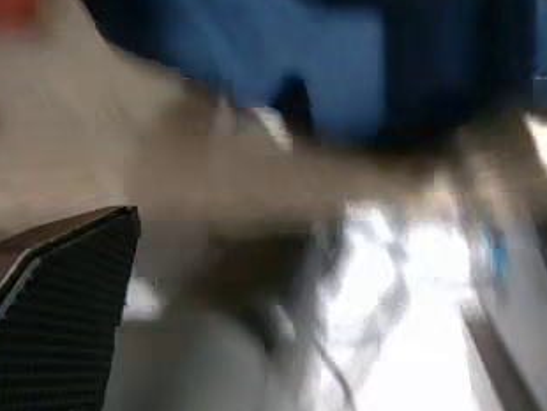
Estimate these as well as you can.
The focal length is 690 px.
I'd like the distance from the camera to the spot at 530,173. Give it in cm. 22.6 centimetres.
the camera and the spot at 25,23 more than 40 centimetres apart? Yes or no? No.
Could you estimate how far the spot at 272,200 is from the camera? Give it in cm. 24.2 centimetres.
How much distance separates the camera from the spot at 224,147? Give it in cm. 24.4 centimetres.
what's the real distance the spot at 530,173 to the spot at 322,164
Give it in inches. 2.8 inches.
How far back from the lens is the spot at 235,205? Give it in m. 0.244 metres.
